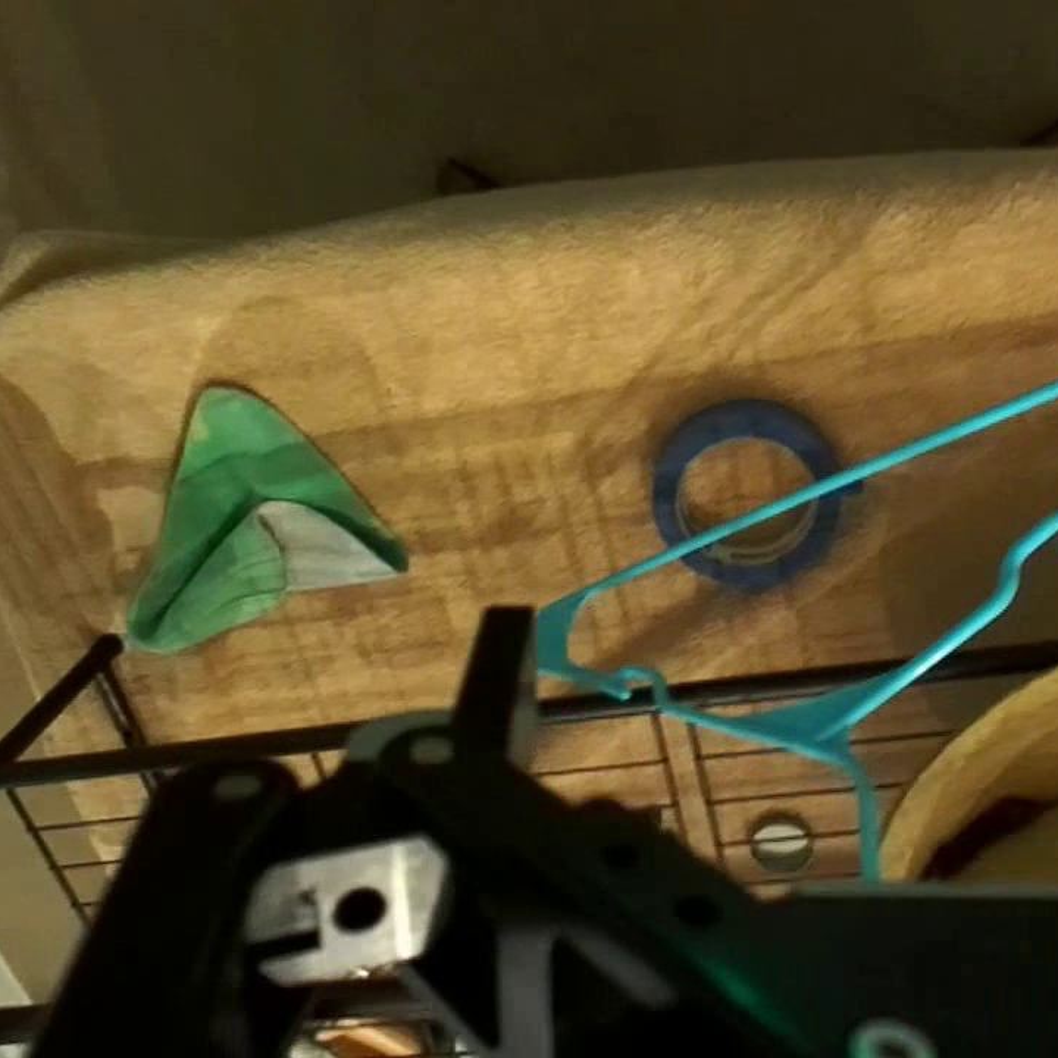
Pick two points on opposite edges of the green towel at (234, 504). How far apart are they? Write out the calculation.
Physical span ≈ 14.0 cm
Edges: (197, 397), (270, 608)
Apparent span = √((270 - 197)² + (608 - 397)²) = 223 px
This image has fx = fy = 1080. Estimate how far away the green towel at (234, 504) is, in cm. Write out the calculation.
Depth = focal length × physical span / apparent span = 1080 × 14.0 / 223 = 67.8 cm
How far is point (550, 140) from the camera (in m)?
1.295
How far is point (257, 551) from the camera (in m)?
0.661
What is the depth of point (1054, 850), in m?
0.506
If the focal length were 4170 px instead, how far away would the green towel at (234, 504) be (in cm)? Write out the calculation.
Depth = focal length × physical span / apparent span = 4170 × 14.0 / 223 = 261.8 cm
